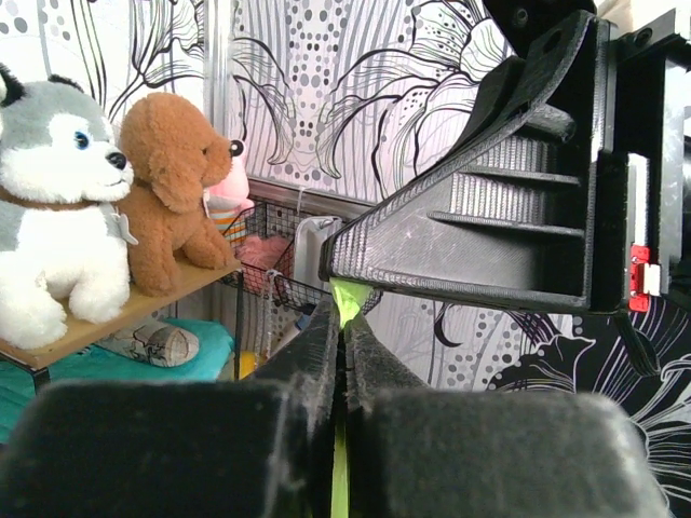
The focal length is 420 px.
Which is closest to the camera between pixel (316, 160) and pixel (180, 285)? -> Pixel (180, 285)
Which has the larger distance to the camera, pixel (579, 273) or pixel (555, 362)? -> Pixel (555, 362)
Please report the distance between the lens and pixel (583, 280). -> Approx. 12.6 centimetres
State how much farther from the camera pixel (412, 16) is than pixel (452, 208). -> Approx. 46.7 centimetres
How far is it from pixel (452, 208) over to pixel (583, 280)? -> Approx. 4.5 centimetres
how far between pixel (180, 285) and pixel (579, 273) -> Approx. 48.2 centimetres
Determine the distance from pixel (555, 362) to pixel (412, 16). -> Approx. 55.7 centimetres
